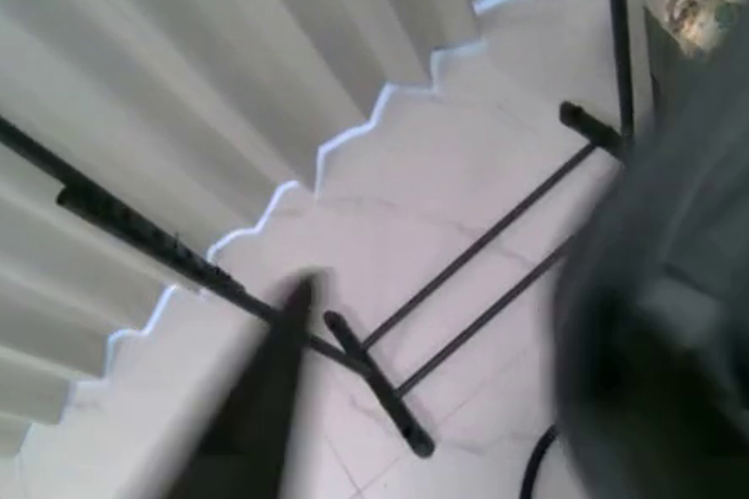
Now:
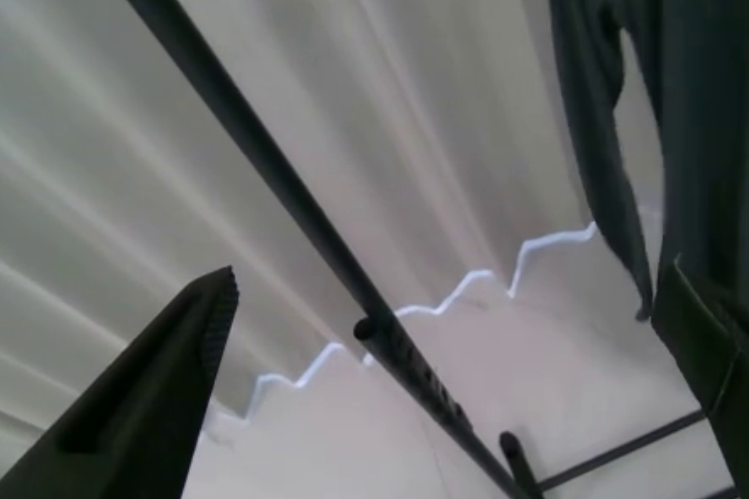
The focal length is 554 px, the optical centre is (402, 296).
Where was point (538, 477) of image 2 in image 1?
[361, 339]
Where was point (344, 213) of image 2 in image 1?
[126, 153]
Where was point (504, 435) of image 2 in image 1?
[327, 313]
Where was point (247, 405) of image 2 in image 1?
[103, 365]
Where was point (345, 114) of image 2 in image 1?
[86, 52]
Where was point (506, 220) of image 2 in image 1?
[288, 127]
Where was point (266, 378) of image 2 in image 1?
[116, 336]
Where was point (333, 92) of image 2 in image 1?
[64, 31]
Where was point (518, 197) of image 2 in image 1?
[294, 104]
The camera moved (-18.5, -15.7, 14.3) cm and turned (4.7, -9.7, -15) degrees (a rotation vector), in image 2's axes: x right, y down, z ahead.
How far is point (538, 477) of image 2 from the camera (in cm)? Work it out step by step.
In image 1: (361, 339)
Lens distortion: small
With the camera's turn undone = (361, 339) rotated by (-4.7, 9.7, 15) degrees = (438, 385)
Disparity in x = 438 - 538 = -100 px
Pixels from centre = 438 - 402 = 36 px
Depth = (focal length · move right - pixels from centre · move ahead) / disparity = (554 · (-18.5) - 36 · 14.3) / (-100) = (-10249 - 514.8) / (-100) = -10763.8 / (-100) = 107.6 cm
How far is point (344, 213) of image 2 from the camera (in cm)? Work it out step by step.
In image 1: (126, 153)
Lens distortion: small
With the camera's turn undone = (126, 153) rotated by (-4.7, 9.7, 15) degrees = (274, 158)
Disparity in x = 274 - 344 = -70 px
Pixels from centre = 274 - 402 = -128 px
Depth = (focal length · move right - pixels from centre · move ahead) / disparity = (554 · (-18.5) - (-128) · 14.3) / (-70) = (-10249 - (-1830.4)) / (-70) = -8418.6 / (-70) = 120.3 cm
